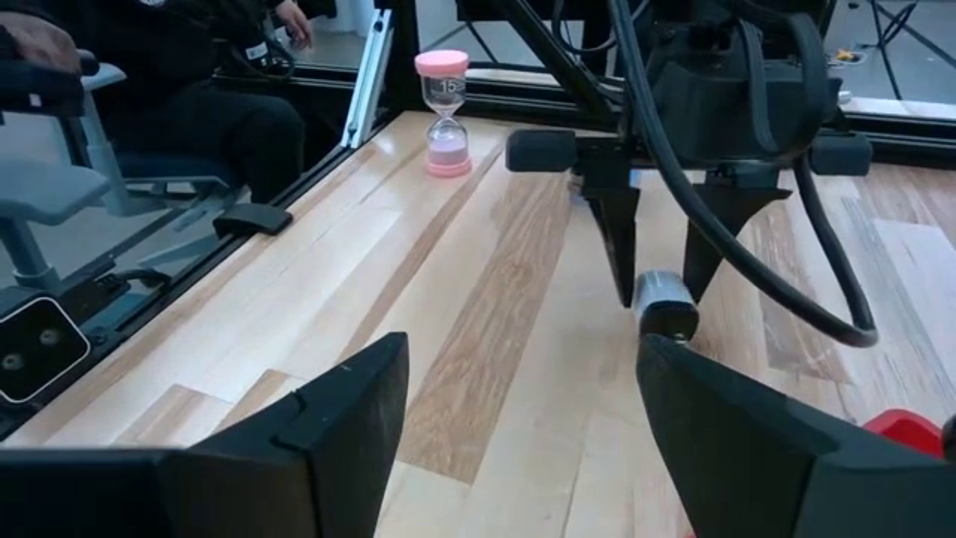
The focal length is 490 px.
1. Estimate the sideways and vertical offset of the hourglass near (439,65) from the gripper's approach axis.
left 4.2 cm; up 7.3 cm
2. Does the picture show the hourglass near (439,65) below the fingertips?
no
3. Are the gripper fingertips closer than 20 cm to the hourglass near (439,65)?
no
